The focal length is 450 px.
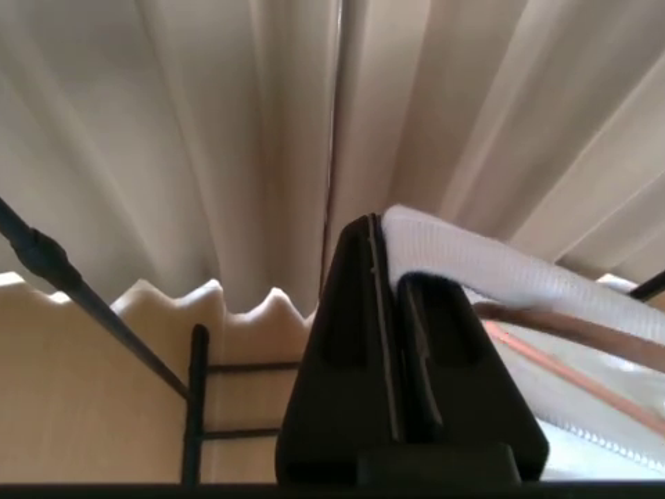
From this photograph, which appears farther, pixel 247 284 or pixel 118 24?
pixel 247 284

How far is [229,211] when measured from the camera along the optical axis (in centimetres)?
82.8

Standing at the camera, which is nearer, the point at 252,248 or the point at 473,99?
the point at 473,99

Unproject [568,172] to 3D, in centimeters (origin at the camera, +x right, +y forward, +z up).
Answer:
(39.1, 72.5, 12.8)

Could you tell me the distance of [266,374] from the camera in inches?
46.50

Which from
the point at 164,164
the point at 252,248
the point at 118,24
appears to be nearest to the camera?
the point at 118,24

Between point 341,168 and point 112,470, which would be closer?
point 341,168

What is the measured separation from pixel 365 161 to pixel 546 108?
0.270 m

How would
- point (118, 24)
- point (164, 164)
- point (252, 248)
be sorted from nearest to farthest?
1. point (118, 24)
2. point (164, 164)
3. point (252, 248)

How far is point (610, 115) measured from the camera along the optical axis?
0.611m

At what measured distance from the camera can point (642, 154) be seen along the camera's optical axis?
683mm

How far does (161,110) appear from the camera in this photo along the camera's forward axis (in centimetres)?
60.5

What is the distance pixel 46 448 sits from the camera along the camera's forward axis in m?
1.051

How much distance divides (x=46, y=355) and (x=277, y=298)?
0.600 meters

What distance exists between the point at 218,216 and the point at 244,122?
0.251 meters

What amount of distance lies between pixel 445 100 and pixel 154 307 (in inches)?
38.65

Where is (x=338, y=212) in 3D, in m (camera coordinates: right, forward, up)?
(0.012, 0.821, 0.068)

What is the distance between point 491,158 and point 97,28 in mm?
556

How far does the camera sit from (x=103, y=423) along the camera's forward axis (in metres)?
1.088

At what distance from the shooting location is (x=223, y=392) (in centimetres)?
115.2

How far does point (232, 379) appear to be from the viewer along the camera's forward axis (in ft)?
3.841

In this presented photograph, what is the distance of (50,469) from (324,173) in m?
0.932

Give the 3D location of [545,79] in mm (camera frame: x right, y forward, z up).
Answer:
(272, 560, 217)
